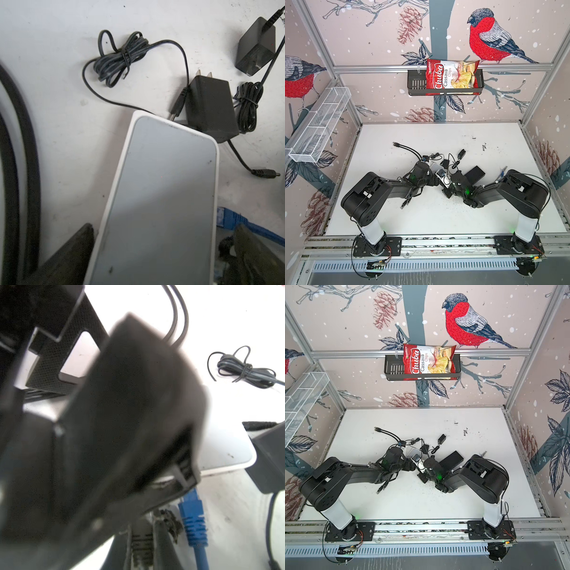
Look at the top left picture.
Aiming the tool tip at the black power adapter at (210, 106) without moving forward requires 2 inches right and 2 inches up.
